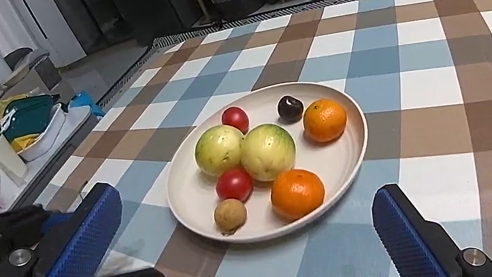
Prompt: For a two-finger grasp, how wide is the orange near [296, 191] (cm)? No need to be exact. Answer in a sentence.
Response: The width of the orange near [296, 191] is 4 cm.

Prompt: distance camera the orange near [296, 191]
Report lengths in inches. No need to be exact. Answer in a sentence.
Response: The camera sees the orange near [296, 191] at a depth of 9 in.

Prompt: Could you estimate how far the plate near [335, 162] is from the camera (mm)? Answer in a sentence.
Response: In camera coordinates, the plate near [335, 162] has a depth of 282 mm.

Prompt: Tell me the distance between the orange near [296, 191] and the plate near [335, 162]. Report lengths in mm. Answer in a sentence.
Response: The 3D distance between the orange near [296, 191] and the plate near [335, 162] comes to 65 mm.

